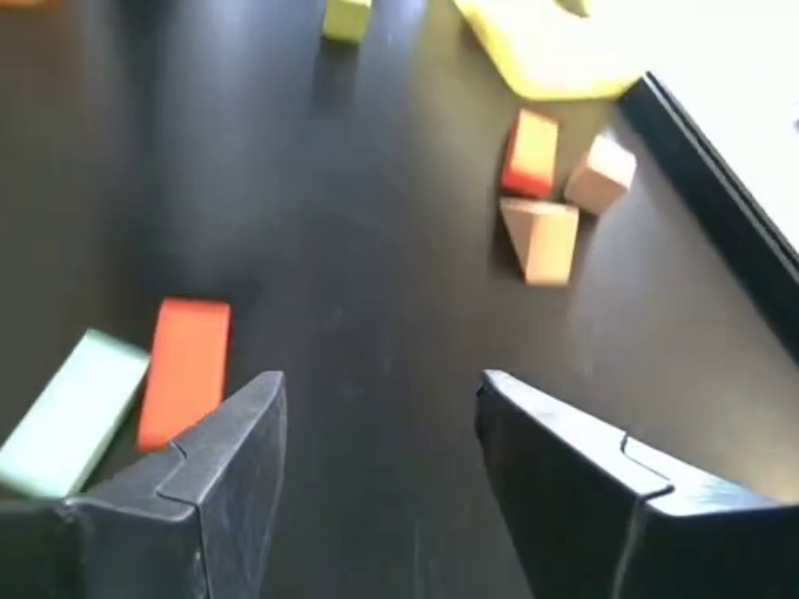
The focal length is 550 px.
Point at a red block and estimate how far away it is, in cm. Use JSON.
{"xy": [188, 370], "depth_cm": 22.4}
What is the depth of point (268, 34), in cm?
37.7
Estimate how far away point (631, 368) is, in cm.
30.2
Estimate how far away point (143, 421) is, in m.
0.21
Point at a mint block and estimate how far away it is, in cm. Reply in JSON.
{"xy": [70, 413], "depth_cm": 20.7}
